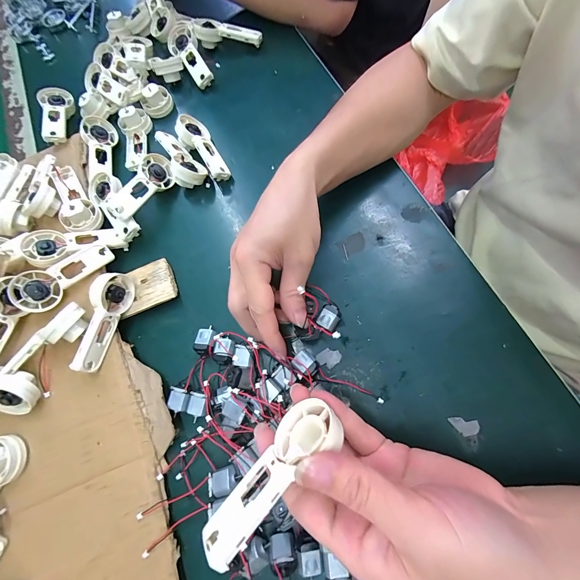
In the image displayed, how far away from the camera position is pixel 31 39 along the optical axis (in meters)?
0.48

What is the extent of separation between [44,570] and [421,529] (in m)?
0.31

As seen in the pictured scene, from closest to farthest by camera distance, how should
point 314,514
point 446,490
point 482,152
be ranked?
point 446,490
point 314,514
point 482,152

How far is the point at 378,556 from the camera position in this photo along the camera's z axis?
0.457ft

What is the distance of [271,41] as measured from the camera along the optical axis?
415 millimetres

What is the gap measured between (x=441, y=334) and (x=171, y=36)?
1.664ft

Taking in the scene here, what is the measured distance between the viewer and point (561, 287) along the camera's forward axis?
0.958ft

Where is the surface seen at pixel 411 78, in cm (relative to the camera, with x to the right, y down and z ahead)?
(12.0, -21.0, 29.8)

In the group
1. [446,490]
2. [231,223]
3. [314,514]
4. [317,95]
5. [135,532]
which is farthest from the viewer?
[317,95]

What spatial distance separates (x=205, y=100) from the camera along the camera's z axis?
405 millimetres

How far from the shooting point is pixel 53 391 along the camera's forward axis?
0.28m

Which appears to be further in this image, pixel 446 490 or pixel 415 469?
pixel 415 469

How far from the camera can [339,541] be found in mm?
150

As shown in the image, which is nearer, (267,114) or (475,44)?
(475,44)

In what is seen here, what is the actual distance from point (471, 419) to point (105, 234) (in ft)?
1.31

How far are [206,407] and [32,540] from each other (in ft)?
0.59

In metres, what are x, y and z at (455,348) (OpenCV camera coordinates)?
(0.149, 0.053, 0.271)

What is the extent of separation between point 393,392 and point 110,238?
330mm

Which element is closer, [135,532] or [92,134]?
[135,532]

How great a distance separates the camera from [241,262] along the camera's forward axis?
23.1cm

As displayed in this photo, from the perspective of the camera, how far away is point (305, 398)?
0.618 ft

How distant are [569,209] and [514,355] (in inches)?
5.15

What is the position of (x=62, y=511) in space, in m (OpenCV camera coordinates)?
(-0.194, 0.189, 0.256)
